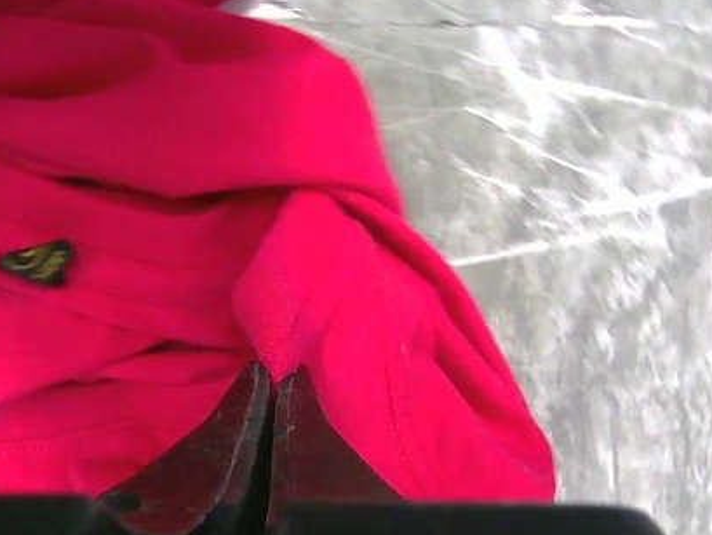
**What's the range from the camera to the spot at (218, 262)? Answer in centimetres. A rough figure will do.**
Roughly 16 cm from the viewpoint.

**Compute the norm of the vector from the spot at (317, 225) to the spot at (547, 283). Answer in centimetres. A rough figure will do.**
They're about 10 cm apart.

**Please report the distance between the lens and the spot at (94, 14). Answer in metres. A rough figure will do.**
Depth: 0.16 m.

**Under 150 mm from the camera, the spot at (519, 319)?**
nope

